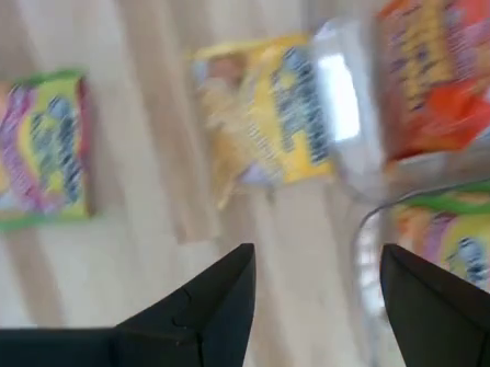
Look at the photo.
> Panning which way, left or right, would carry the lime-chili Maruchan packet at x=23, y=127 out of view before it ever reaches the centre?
Right.
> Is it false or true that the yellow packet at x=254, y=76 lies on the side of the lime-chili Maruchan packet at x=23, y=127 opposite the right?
False.
